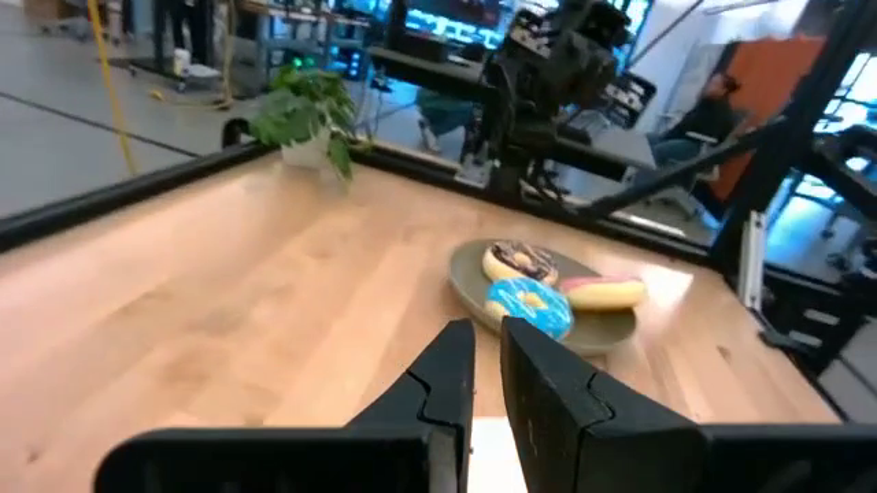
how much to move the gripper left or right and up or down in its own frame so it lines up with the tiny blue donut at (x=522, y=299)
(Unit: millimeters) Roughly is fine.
right by 64 mm, down by 129 mm
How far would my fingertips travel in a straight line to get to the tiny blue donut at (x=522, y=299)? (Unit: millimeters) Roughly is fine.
about 315 mm
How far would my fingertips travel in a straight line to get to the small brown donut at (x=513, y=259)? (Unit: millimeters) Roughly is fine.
about 384 mm
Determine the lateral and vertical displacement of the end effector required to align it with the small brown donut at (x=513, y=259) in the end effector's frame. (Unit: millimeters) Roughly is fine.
right by 67 mm, down by 120 mm
